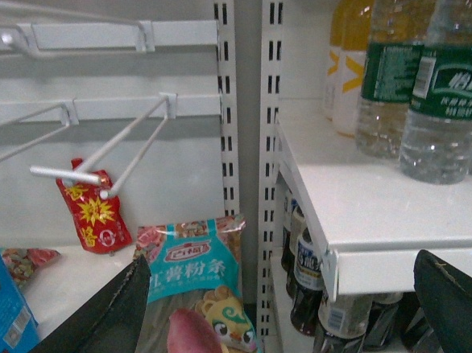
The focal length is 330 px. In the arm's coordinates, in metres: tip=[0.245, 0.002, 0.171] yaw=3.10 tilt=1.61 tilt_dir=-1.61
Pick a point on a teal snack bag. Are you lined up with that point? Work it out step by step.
Teal snack bag: pixel (200, 311)
Going straight down, the gripper lands: below the image
Gap right in the image ≈ -0.074 m
Gap up in the image ≈ 0.225 m
Image right, in the arm's axes = (cos(yaw), sin(yaw)) = (cos(3.10), sin(3.10)) = (-0.999, 0.042)
Image up, in the arm's axes = (-sin(yaw), cos(yaw)) = (-0.042, -0.999)
Move = gap right · image right + gap up · image up = -0.074 · (-0.999, 0.042) + 0.225 · (-0.042, -0.999) = (0.064, -0.228) m
Target = tip + move = (0.245, 0.002) + (0.064, -0.228) = (0.309, -0.226) m
Length of the move = √(0.064² + (-0.228)²) = 0.237 m
Lined up (within 0.02 m)? 0.237 ≥ 0.02, so no
